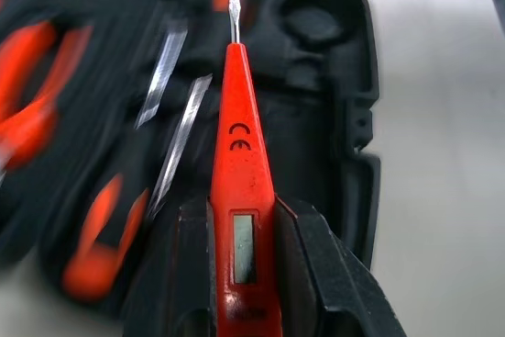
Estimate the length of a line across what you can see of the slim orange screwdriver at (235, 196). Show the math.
Real size: about 1.6 cm
Edges: (210, 197), (274, 195)
Apparent size = sqrt((274 - 210)^2 + (197 - 195)^2) = 64 px
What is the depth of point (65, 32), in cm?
20.1
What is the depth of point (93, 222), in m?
0.152
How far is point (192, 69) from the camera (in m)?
0.200
